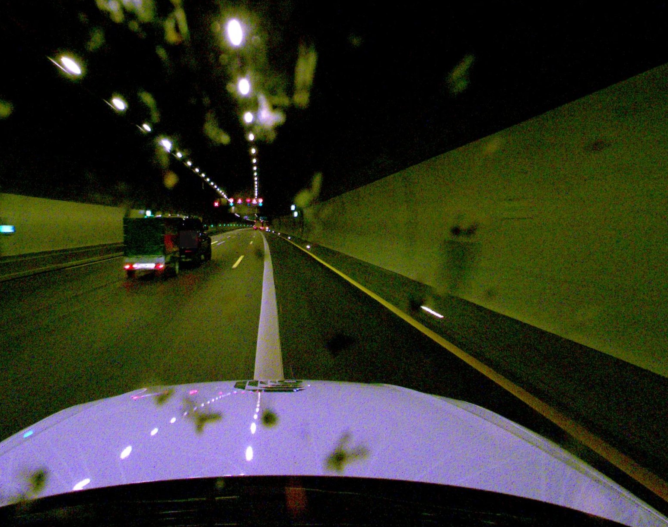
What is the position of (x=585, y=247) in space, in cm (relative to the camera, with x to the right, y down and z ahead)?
(309, -23, 593)

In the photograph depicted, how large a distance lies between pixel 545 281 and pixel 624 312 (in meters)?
1.37

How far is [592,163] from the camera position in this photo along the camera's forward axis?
5.62 meters

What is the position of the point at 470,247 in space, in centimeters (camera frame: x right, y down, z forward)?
(261, -34, 894)

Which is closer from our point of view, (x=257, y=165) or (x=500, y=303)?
(x=500, y=303)

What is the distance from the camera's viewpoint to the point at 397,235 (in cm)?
1367

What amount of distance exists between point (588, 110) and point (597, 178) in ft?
2.71

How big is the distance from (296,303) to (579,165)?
16.3 ft

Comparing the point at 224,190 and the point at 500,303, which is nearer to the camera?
the point at 500,303

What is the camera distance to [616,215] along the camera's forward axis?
5.44m

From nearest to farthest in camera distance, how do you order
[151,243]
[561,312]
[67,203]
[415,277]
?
[561,312]
[151,243]
[415,277]
[67,203]

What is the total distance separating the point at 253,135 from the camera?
2592cm

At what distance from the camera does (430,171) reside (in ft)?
33.9

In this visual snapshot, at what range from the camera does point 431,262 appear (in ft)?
35.0

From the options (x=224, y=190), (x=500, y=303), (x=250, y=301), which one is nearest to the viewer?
(x=500, y=303)

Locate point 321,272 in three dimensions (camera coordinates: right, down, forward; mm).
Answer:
(-509, 286, 13666)

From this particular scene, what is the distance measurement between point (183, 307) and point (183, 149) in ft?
93.8

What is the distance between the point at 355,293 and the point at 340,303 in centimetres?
132

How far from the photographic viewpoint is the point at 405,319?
281 inches

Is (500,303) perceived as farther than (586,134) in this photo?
Yes

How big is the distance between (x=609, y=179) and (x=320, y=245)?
81.5 feet

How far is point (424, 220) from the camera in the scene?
11.4m

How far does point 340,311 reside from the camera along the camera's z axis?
25.1ft
